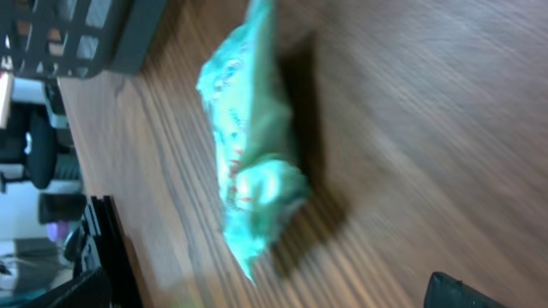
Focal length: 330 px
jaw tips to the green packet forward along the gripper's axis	52 millimeters
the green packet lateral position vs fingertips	2 millimeters to the left
